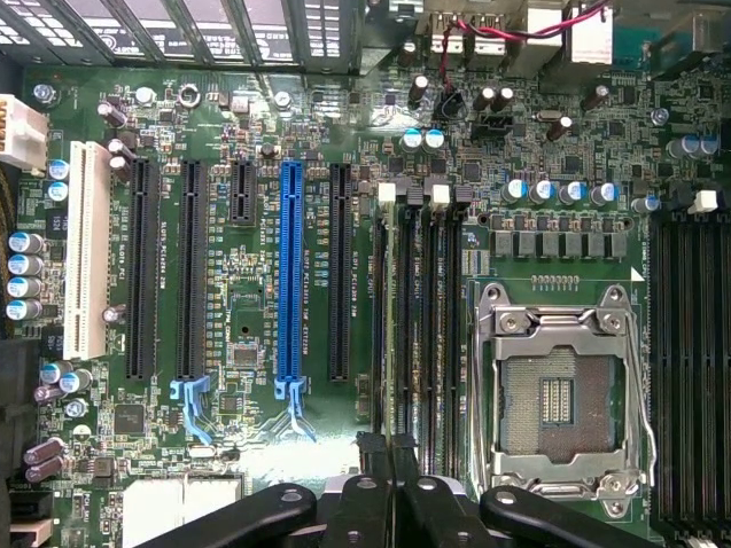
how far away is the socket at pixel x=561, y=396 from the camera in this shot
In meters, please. 0.196m
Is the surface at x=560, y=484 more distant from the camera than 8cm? Yep
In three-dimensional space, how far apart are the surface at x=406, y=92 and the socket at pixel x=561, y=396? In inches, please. 5.9in
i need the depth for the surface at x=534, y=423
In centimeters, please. 19.5cm
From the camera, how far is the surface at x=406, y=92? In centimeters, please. 20.2cm
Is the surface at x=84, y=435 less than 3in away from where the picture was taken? Nope
